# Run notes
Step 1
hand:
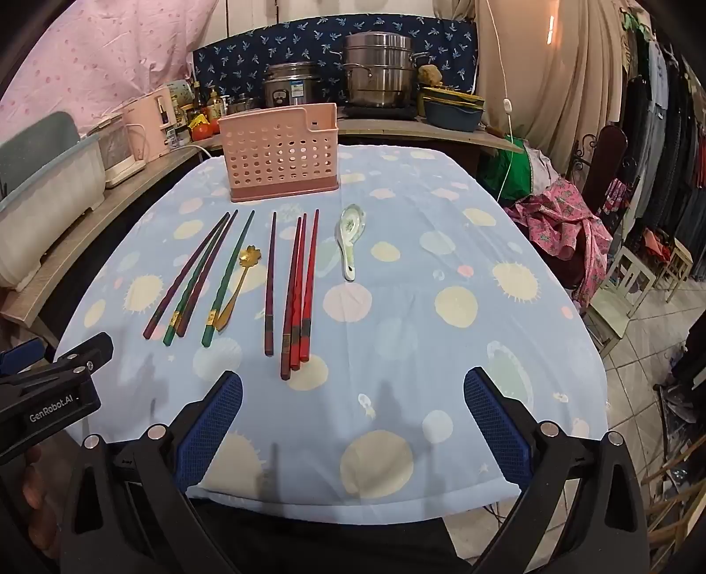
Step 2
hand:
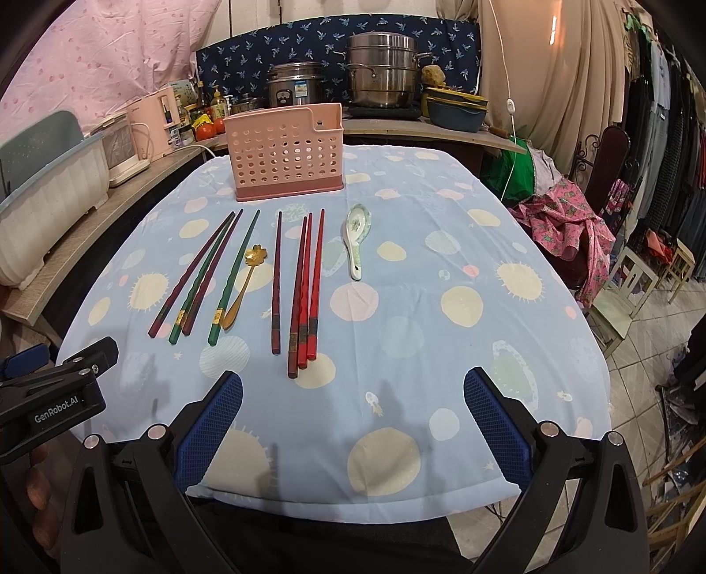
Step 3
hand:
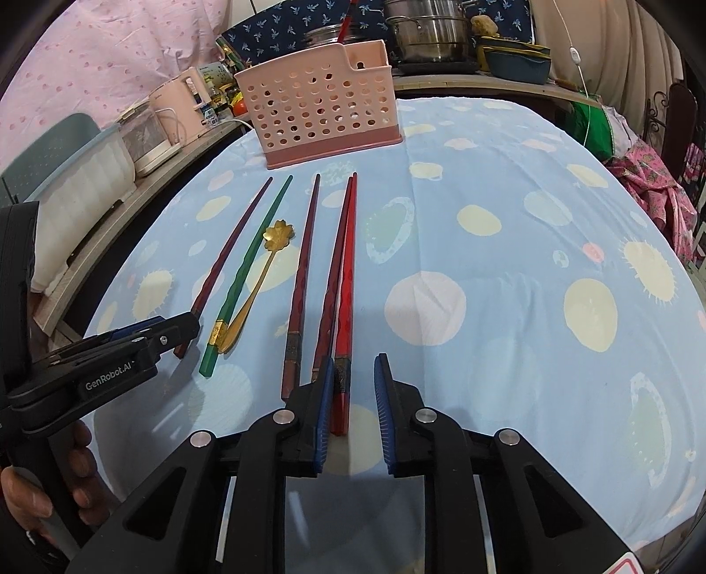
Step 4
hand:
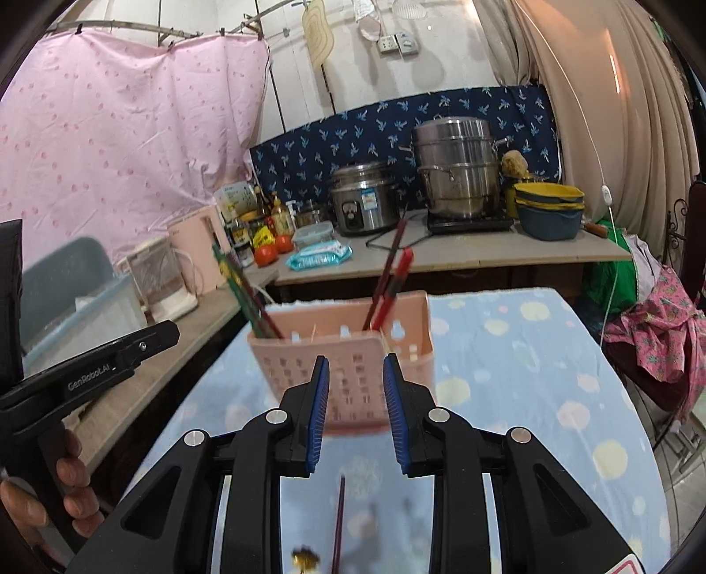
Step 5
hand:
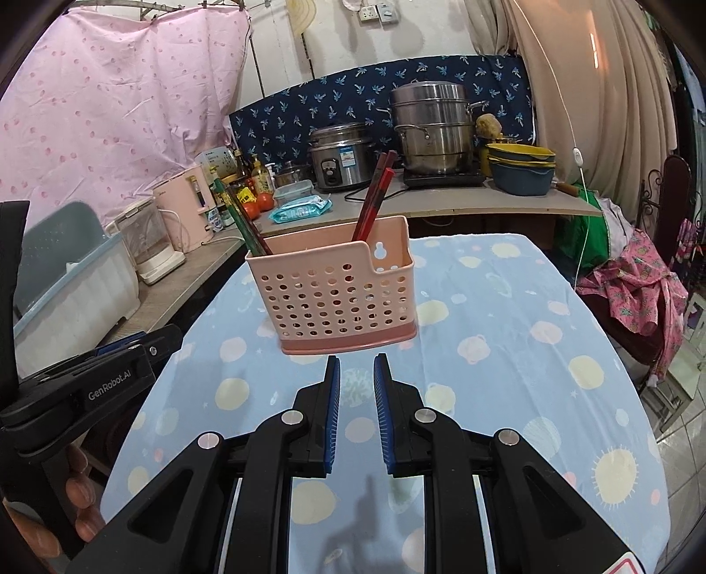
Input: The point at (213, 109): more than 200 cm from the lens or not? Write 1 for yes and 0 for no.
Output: 0
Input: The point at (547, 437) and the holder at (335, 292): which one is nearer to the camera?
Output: The point at (547, 437).
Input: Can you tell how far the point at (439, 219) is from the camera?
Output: 74.0 cm.
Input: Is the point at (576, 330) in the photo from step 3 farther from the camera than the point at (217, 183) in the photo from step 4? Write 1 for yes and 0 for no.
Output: 0
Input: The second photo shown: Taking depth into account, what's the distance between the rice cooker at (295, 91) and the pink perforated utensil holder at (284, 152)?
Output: 76.4 cm.
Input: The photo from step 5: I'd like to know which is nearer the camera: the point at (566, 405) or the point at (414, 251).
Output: The point at (566, 405).
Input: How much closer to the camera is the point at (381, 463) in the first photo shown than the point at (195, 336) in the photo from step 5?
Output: 26.6 cm.
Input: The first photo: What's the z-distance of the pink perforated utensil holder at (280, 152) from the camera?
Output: 37.1 cm.
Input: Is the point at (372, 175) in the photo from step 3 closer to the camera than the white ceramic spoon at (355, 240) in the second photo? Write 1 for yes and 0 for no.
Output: 1
